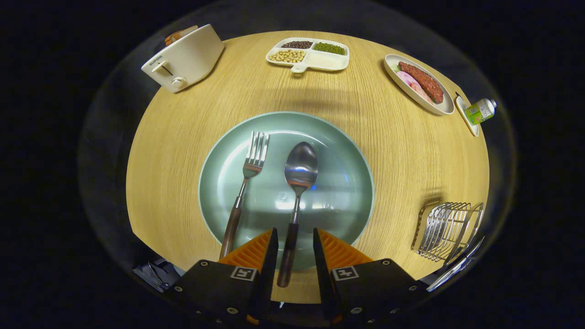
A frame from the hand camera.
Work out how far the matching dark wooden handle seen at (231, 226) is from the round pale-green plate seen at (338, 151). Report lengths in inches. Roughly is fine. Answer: approx. 6 in
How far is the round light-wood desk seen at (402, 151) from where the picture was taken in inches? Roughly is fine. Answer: approx. 7 in
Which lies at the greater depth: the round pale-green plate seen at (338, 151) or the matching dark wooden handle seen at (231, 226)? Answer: the round pale-green plate
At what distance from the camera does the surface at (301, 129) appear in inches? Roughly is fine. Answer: approx. 7 in
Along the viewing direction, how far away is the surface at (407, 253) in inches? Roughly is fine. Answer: approx. 6 in
